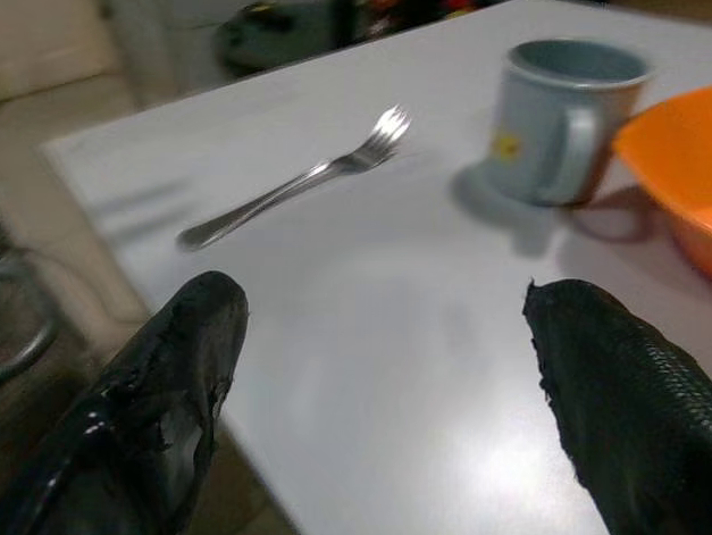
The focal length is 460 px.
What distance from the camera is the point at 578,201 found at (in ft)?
0.887

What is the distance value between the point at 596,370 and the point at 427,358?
5.38 inches

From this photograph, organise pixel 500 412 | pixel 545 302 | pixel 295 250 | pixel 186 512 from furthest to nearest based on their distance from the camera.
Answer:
pixel 295 250 > pixel 500 412 > pixel 545 302 > pixel 186 512

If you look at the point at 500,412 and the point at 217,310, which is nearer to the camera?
the point at 217,310

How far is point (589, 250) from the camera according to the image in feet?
0.812

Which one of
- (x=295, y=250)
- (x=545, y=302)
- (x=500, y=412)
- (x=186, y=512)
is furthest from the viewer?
(x=295, y=250)

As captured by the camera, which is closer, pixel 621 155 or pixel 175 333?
pixel 175 333

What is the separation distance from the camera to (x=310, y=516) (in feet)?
0.534

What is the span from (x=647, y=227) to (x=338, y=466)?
0.211m

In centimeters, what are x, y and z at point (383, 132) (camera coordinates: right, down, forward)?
(2.0, -10.0, 34.2)

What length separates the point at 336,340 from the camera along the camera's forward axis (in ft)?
0.708

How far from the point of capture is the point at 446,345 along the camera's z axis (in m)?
0.211

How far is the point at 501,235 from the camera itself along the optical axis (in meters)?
0.260

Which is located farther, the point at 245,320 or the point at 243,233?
the point at 243,233

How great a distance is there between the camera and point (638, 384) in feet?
0.211

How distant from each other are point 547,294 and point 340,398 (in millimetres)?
124

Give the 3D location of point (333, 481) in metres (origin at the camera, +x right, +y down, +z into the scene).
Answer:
(-0.008, 0.079, 0.172)

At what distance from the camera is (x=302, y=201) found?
28.9 centimetres

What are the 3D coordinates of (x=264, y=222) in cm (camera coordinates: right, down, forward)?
(-5.5, -2.7, 27.6)

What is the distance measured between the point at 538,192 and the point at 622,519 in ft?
0.766

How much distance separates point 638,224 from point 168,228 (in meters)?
0.273

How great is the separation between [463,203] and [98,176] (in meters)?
0.251

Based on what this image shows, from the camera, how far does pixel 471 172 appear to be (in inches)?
11.98
